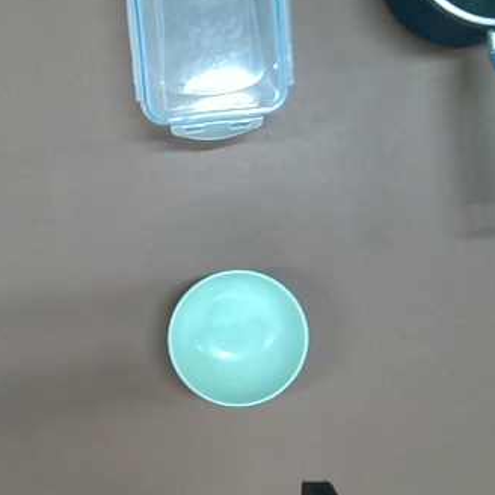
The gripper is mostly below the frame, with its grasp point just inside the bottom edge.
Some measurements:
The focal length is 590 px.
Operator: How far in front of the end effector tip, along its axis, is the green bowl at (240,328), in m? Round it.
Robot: 0.44
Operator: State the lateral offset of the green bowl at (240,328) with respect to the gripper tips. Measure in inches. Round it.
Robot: right: 4
